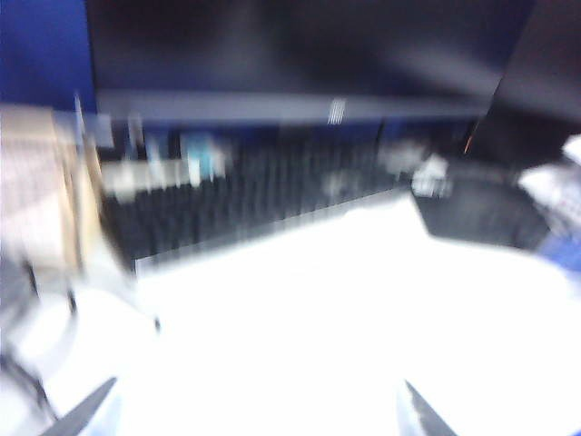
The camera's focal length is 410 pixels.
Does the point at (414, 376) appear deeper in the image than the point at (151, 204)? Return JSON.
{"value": false}

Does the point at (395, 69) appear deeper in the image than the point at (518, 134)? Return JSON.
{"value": false}

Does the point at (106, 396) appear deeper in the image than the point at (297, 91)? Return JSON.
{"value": false}

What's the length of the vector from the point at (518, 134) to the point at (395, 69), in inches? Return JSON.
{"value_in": 13.1}

